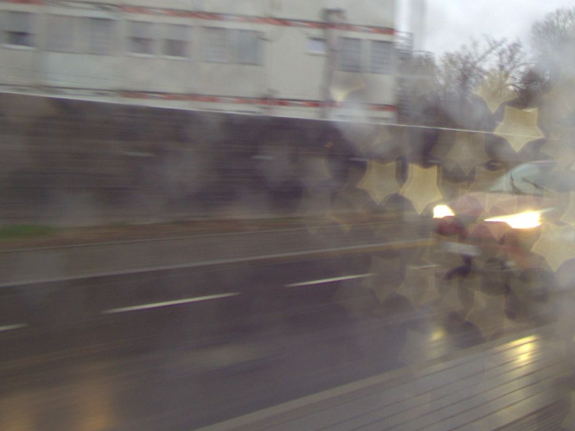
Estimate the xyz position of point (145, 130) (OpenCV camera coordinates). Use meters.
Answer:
(-2.48, -1.47, 10.83)

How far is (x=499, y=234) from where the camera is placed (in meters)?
6.53

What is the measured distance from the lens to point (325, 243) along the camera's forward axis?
958cm

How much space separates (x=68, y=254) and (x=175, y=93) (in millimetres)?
13424

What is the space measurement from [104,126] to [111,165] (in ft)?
2.16

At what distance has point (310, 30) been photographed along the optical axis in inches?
832

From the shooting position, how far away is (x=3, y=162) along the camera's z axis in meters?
9.78

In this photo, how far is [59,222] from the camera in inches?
407

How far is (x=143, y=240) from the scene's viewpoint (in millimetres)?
9379

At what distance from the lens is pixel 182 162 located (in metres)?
11.4

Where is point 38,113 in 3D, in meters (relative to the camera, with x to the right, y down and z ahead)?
(-3.90, -1.59, 9.94)

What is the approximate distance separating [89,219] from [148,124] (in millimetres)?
1839

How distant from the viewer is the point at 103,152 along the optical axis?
10589mm

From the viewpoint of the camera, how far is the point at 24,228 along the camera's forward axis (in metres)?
9.83

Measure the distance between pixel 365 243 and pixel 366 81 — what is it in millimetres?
12974

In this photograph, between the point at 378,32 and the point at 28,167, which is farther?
the point at 378,32

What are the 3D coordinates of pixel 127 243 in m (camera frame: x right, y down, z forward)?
(-2.31, 0.37, 9.23)

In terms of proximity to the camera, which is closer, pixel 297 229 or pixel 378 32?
pixel 297 229

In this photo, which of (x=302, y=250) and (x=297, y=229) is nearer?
(x=302, y=250)

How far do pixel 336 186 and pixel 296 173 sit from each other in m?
1.07

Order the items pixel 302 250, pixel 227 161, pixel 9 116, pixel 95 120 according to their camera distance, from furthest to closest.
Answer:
pixel 227 161 → pixel 95 120 → pixel 9 116 → pixel 302 250

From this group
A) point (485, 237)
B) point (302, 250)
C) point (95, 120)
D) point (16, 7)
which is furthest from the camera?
point (16, 7)

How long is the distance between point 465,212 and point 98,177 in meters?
6.46
